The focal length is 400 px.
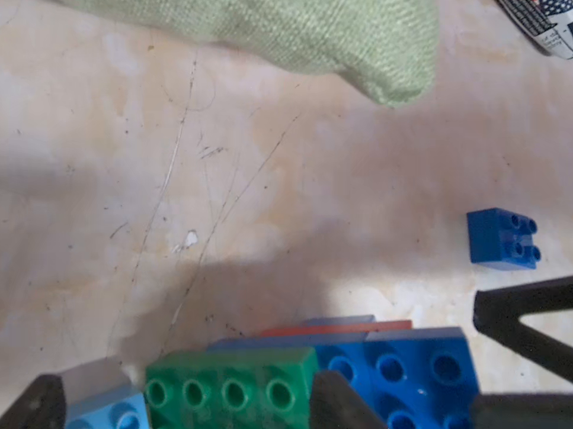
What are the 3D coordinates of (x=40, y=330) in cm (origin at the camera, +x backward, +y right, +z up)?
(-14.5, -9.7, -4.4)

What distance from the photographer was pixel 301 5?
119 millimetres

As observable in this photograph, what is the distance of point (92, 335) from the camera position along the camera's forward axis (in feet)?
0.512

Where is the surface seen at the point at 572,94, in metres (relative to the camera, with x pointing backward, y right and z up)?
(-0.412, 0.239, 0.102)

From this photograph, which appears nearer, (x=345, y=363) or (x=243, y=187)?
(x=345, y=363)

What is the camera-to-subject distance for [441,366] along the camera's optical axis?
0.147 meters

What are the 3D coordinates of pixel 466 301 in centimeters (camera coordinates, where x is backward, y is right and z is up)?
(-28.6, 10.3, -4.7)

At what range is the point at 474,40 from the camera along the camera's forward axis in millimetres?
349

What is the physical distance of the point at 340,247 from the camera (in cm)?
23.7

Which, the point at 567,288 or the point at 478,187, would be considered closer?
the point at 567,288

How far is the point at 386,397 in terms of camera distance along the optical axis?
0.490ft

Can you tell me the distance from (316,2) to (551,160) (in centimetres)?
31.6

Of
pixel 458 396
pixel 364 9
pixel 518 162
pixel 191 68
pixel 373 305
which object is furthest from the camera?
pixel 518 162

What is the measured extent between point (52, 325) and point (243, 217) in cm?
9.9

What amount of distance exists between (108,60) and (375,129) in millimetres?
168

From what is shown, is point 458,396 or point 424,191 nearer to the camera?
point 458,396

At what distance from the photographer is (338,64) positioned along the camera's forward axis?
0.451 ft

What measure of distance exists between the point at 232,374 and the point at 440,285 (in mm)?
170

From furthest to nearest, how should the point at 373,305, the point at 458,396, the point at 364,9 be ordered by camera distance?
the point at 373,305, the point at 458,396, the point at 364,9

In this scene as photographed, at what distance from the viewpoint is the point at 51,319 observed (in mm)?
148

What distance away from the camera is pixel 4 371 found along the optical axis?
0.136 meters

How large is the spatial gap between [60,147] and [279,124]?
0.392 ft

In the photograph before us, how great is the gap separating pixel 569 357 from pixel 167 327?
0.503 feet
